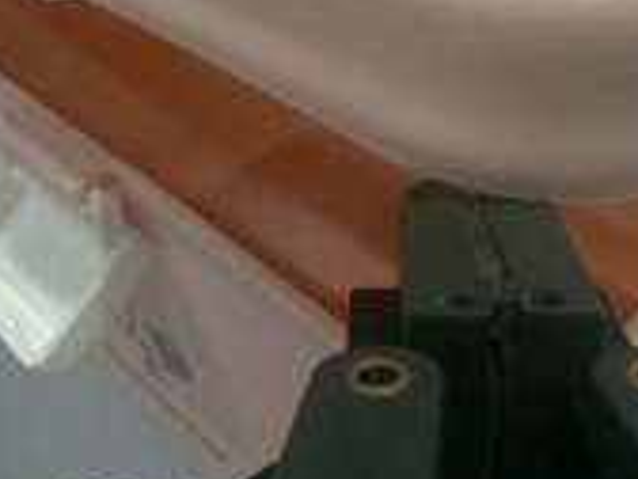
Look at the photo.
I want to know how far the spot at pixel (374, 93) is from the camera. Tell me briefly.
About 84mm from the camera.

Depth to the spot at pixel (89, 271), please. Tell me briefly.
Somewhere near 161mm.

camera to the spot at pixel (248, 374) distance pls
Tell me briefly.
I'd estimate 169mm.

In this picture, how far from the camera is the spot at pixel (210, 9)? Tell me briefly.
I'd estimate 101mm.

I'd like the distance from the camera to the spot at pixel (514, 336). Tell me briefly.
Roughly 78mm from the viewpoint.

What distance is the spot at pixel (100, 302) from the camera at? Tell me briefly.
About 162mm from the camera.

